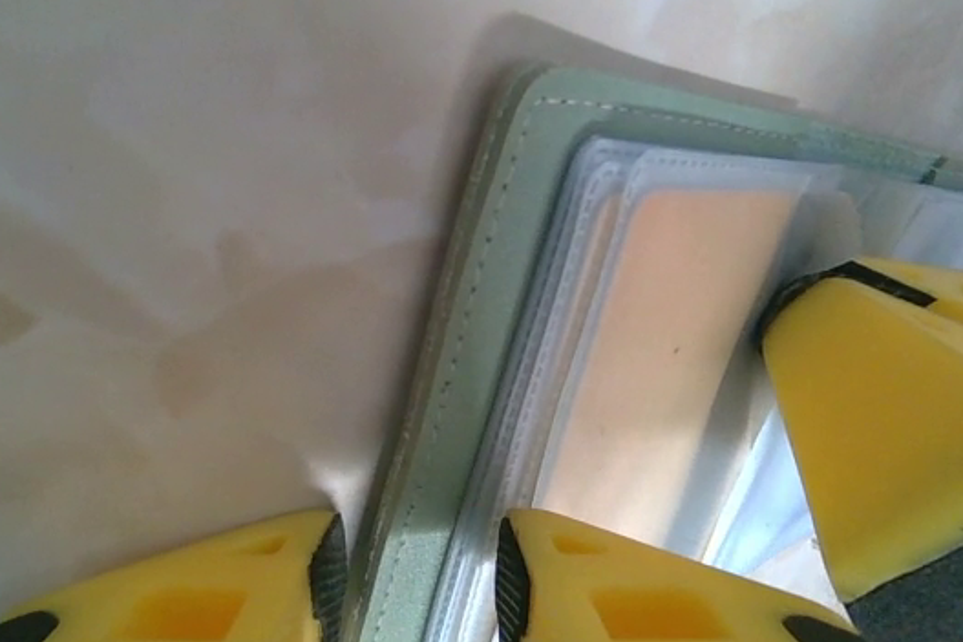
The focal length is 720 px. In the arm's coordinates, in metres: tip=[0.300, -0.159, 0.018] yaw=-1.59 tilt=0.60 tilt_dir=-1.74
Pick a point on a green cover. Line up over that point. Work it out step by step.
Green cover: pixel (454, 383)
Where the gripper would land: (404, 521)
Gap right in the image ≈ 0.008 m
Gap up in the image ≈ 0.020 m
Image right, in the arm's axes = (cos(yaw), sin(yaw)) = (cos(-1.59), sin(-1.59)) = (-0.019, -1.000)
Image up, in the arm's axes = (-sin(yaw), cos(yaw)) = (1.000, -0.019)
Move = gap right · image right + gap up · image up = 0.008 · (-0.019, -1.000) + 0.020 · (1.000, -0.019) = (0.020, -0.008) m
New position = tip + move = (0.300, -0.159) + (0.020, -0.008) = (0.320, -0.167) m
Length of the move = √(0.020² + (-0.008)²) = 0.022 m
Lined up before moving (within 0.02 m)? 0.022 ≥ 0.02, so no
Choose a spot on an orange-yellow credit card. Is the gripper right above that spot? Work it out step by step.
Orange-yellow credit card: pixel (664, 346)
Where the gripper would land: (404, 521)
Gap right in the image ≈ 0.046 m
Gap up in the image ≈ 0.012 m
Image right, in the arm's axes = (cos(yaw), sin(yaw)) = (cos(-1.59), sin(-1.59)) = (-0.019, -1.000)
Image up, in the arm's axes = (-sin(yaw), cos(yaw)) = (1.000, -0.019)
Move = gap right · image right + gap up · image up = 0.046 · (-0.019, -1.000) + 0.012 · (1.000, -0.019) = (0.011, -0.046) m
New position = tip + move = (0.300, -0.159) + (0.011, -0.046) = (0.311, -0.205) m
Length of the move = √(0.011² + (-0.046)²) = 0.047 m
Lined up (within 0.02 m)? 0.047 ≥ 0.02, so no
